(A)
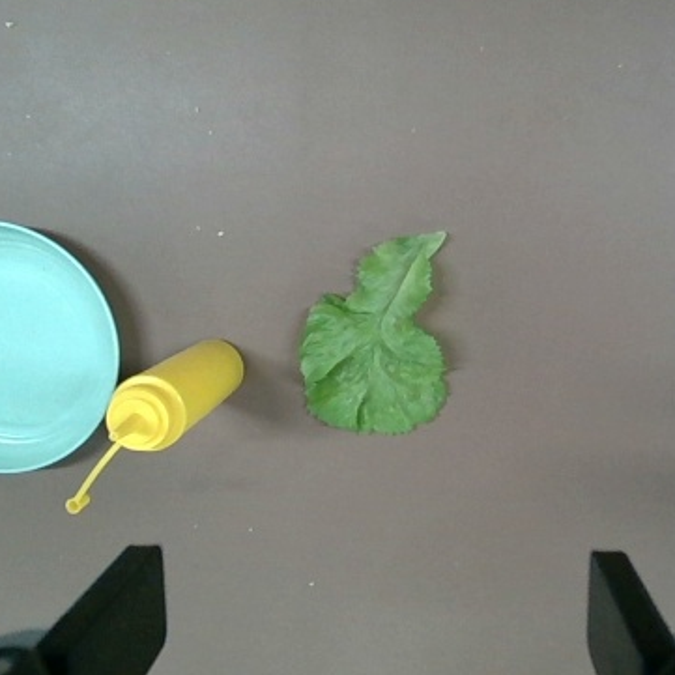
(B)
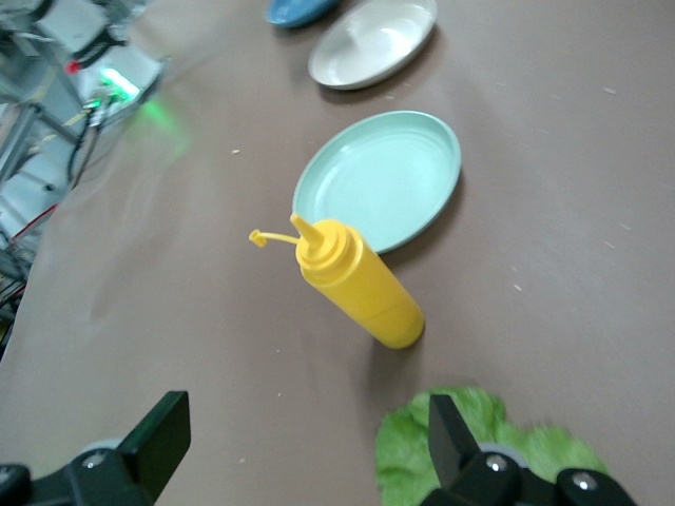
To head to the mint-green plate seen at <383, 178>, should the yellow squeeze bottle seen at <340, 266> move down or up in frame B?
up
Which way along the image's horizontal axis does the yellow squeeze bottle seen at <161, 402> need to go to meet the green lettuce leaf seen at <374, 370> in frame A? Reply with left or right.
right
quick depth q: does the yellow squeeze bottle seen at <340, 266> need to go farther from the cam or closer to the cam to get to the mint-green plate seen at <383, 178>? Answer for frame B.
farther
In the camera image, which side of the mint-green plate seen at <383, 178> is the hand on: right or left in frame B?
left
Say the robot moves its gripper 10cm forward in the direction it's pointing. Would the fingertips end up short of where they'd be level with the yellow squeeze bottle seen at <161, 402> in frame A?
yes
